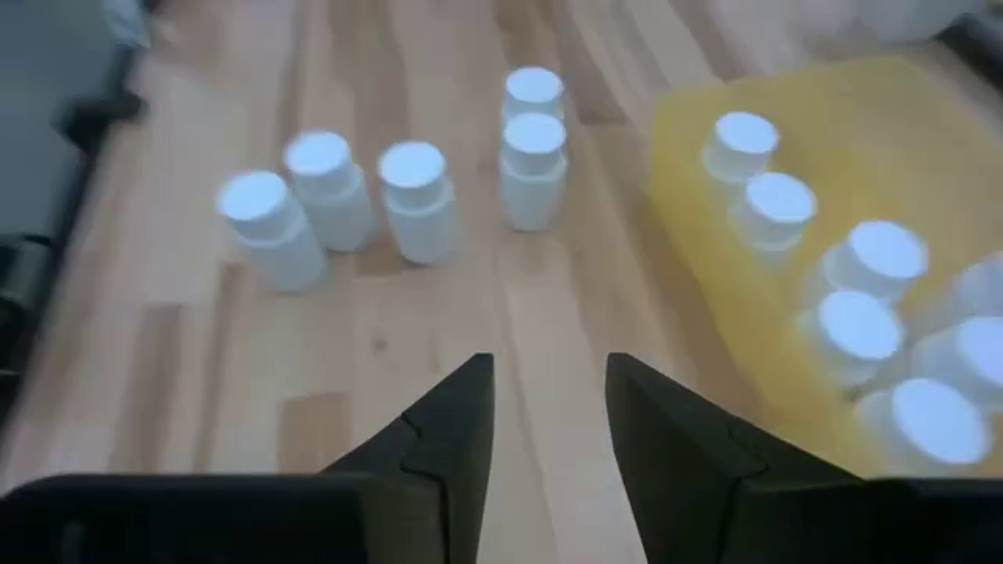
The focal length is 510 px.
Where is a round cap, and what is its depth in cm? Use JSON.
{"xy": [942, 425], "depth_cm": 19.7}
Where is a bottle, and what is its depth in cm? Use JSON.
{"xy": [267, 216], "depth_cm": 26.3}
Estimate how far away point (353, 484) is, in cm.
3.5
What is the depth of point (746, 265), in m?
0.26
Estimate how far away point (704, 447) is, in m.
0.07
